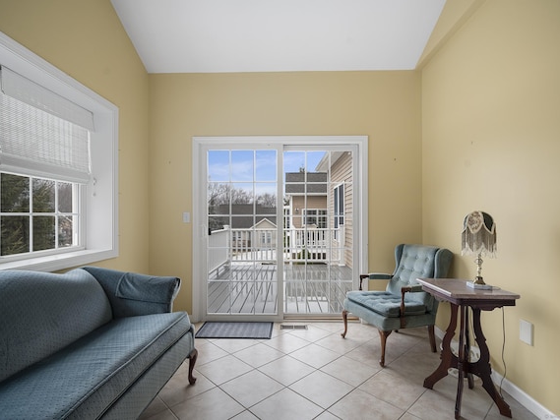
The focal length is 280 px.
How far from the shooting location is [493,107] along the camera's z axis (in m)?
2.11

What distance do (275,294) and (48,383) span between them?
8.43 ft

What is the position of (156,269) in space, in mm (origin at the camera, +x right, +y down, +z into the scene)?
(-1455, 699, 3270)

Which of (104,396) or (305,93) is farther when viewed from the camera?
(305,93)

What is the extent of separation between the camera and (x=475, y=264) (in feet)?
7.59

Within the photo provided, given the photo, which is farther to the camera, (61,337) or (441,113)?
(441,113)

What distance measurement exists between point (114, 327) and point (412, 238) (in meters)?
3.01

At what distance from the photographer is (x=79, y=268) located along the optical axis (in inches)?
84.0

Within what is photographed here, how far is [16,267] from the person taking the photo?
1.76 meters

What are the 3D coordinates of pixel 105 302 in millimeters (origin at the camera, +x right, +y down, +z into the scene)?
(-1255, 667, 1993)

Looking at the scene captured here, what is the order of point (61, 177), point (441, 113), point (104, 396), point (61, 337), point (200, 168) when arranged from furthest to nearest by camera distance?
point (200, 168) → point (441, 113) → point (61, 177) → point (61, 337) → point (104, 396)

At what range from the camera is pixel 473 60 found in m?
2.33

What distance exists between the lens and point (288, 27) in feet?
9.15

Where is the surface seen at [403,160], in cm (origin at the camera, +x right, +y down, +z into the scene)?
(143, -57, 320)

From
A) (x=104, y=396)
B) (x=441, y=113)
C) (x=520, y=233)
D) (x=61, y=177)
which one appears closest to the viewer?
(x=104, y=396)

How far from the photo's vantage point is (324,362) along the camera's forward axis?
2.35m

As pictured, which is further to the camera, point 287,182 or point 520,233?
point 287,182

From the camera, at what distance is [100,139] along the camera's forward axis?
264cm

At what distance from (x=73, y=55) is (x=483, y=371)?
12.3ft

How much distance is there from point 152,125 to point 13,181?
5.25 feet

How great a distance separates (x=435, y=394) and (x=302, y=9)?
3.41 meters

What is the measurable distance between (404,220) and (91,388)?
10.2 ft

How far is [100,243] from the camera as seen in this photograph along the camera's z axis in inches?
103
